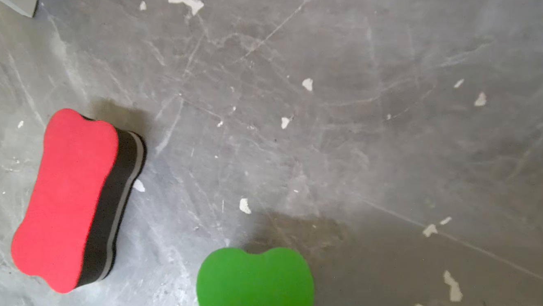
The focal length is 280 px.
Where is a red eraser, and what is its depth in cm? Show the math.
Location: (93, 156)
Opposite edges: (51, 288), (102, 121)
Span in pixels = √((102 - 51)² + (288 - 121)²) = 175 px
Physical span ≈ 7.0 cm
Distance from the camera = focal length × physical span / span in pixels = 280 × 7.0 / 175 = 11.2 cm
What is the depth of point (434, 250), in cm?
10.6
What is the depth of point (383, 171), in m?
0.111
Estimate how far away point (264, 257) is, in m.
0.091
